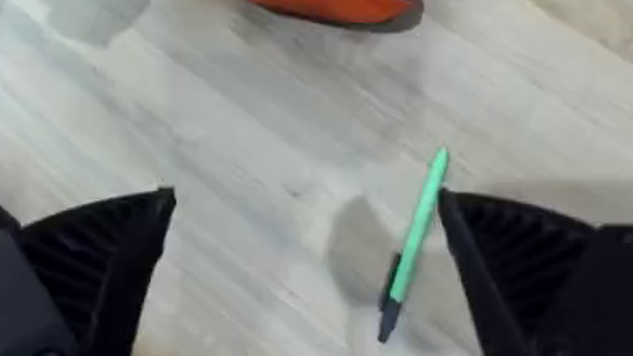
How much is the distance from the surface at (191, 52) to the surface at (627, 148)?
33.1 cm

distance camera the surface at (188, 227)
48.2 cm

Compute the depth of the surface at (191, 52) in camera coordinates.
47.9 cm

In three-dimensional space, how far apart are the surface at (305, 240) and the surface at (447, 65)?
17.0 cm

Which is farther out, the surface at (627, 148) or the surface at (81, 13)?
the surface at (81, 13)

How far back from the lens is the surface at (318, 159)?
45.7 cm

